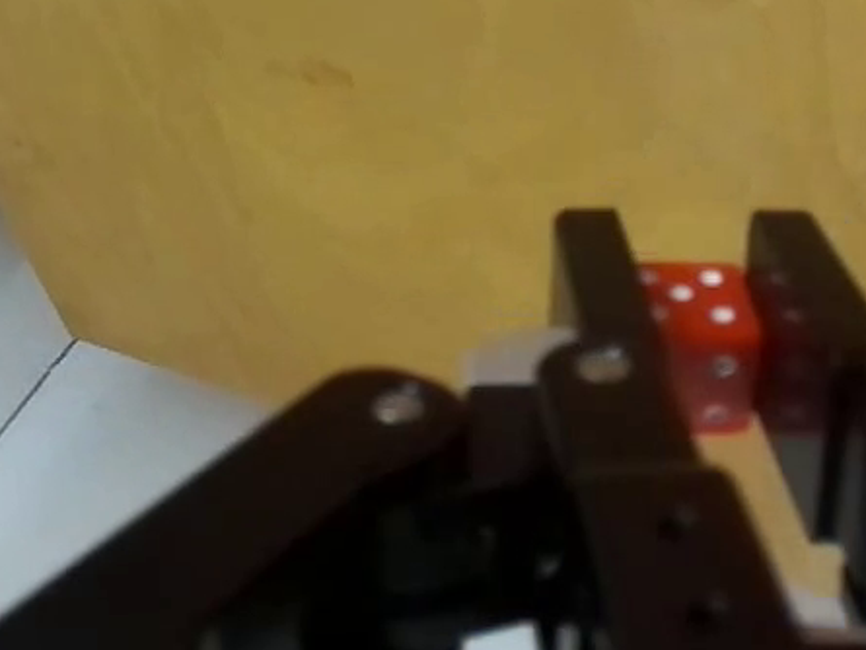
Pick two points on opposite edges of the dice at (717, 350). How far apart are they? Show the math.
Actual size ≈ 1.9 cm
Opposite edges: (689, 264), (744, 428)
Size in the image = sqrt((744 - 689)^2 + (428 - 264)^2) = 173 px
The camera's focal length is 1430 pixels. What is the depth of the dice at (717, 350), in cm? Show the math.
Distance from the camera = focal length * actual size / size in the image = 1430 * 1.9 / 173 = 15.7 cm
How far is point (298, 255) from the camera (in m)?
0.464
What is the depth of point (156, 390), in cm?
64.3
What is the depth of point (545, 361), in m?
0.130
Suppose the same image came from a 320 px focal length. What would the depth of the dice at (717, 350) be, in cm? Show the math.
Distance from the camera = focal length * actual size / size in the image = 320 * 1.9 / 173 = 3.5 cm
